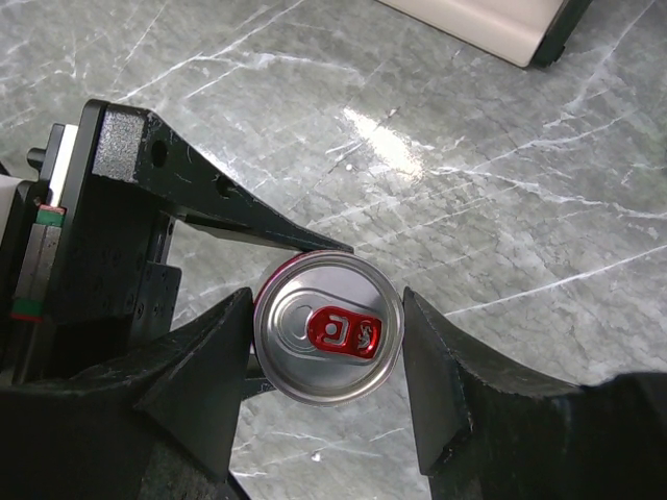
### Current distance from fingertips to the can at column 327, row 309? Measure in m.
About 0.010 metres from the can at column 327, row 309.

